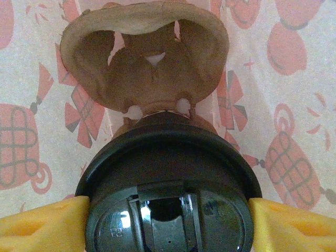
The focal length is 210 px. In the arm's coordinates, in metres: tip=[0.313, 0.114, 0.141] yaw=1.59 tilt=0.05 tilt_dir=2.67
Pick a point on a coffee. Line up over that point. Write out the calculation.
Coffee: pixel (168, 178)
Going straight down, the gripper lands at: (169, 207)
Gap right in the picture ≈ -0.001 m
Gap up in the picture ≈ 0.025 m
Picture right, in the arm's axes = (cos(yaw), sin(yaw)) = (cos(1.59), sin(1.59)) = (-0.019, 1.000)
Picture up, in the arm's axes = (-sin(yaw), cos(yaw)) = (-1.000, -0.019)
Move = gap right * picture right + gap up * picture up = -0.001 * (-0.019, 1.000) + 0.025 * (-1.000, -0.019) = (-0.025, -0.001) m
Target = tip + move = (0.313, 0.114) + (-0.025, -0.001) = (0.288, 0.113) m
Distance to move = sqrt((-0.025)^2 + (-0.001)^2) = 0.025 m
Lined up before the move (within 0.02 m)? 0.025 >= 0.02, so no
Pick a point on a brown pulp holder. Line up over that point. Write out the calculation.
Brown pulp holder: pixel (144, 58)
Going straight down, the gripper lands at: (169, 207)
Gap right in the picture ≈ -0.017 m
Gap up in the picture ≈ 0.058 m
Picture right, in the arm's axes = (cos(yaw), sin(yaw)) = (cos(1.59), sin(1.59)) = (-0.019, 1.000)
Picture up, in the arm's axes = (-sin(yaw), cos(yaw)) = (-1.000, -0.019)
Move = gap right * picture right + gap up * picture up = -0.017 * (-0.019, 1.000) + 0.058 * (-1.000, -0.019) = (-0.058, -0.018) m
Target = tip + move = (0.313, 0.114) + (-0.058, -0.018) = (0.255, 0.096) m
Distance to move = sqrt((-0.058)^2 + (-0.018)^2) = 0.061 m
Lined up before the move (within 0.02 m)? 0.061 >= 0.02, so no
